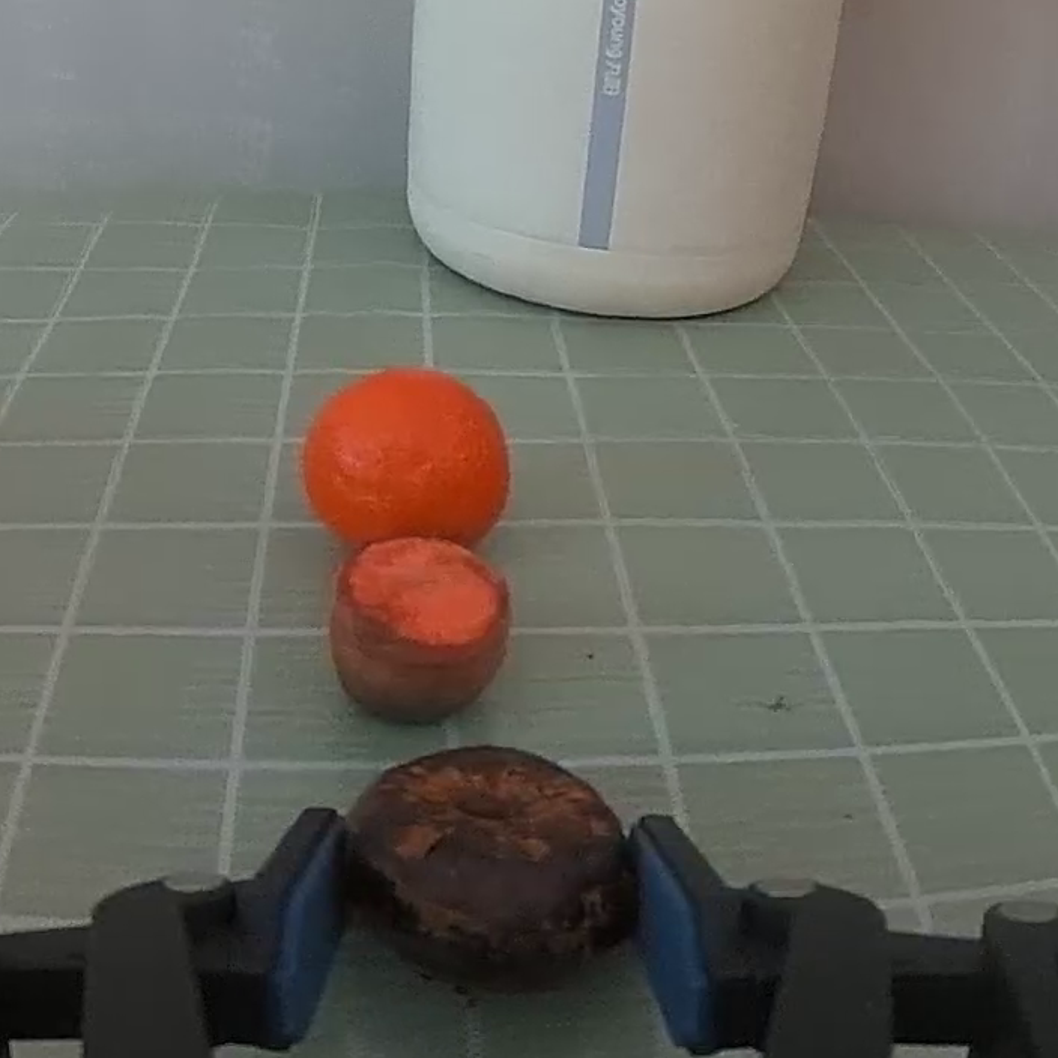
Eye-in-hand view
The way the tangerine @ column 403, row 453 must go, vertically in the frame, to land at the dark fruit @ column 486, row 858 is down.
the depth move for the dark fruit @ column 486, row 858 to reach the tangerine, relative to the camera, is farther
